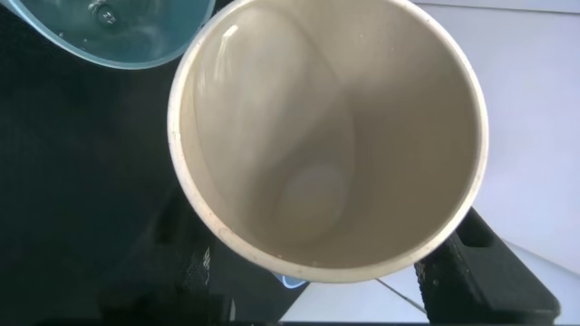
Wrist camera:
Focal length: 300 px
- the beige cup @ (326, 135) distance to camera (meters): 0.129
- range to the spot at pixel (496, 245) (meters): 0.077
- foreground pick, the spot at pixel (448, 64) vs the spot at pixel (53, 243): spot at pixel (448, 64)
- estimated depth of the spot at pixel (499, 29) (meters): 0.363
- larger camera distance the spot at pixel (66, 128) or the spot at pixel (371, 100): spot at pixel (66, 128)
